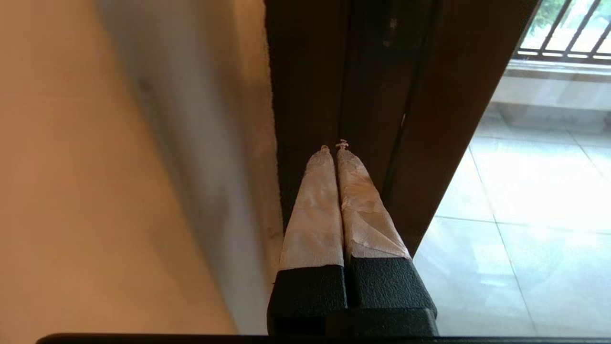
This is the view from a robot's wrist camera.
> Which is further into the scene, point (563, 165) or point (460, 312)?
Point (563, 165).
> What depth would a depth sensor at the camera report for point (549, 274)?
1.23 m.
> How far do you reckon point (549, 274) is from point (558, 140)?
0.94 m.
